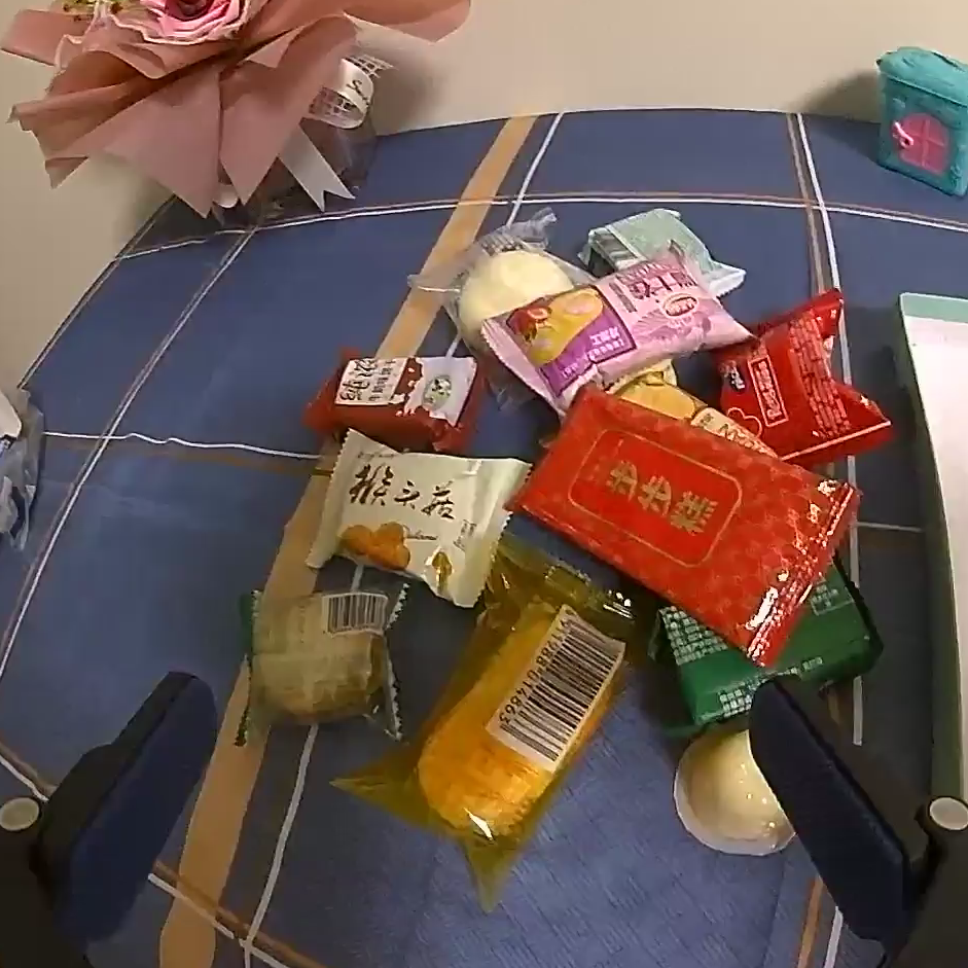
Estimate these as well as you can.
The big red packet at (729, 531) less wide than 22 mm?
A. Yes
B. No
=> B
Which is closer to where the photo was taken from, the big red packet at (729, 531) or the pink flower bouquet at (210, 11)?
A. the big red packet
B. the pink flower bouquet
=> A
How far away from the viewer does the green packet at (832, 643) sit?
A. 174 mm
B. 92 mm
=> A
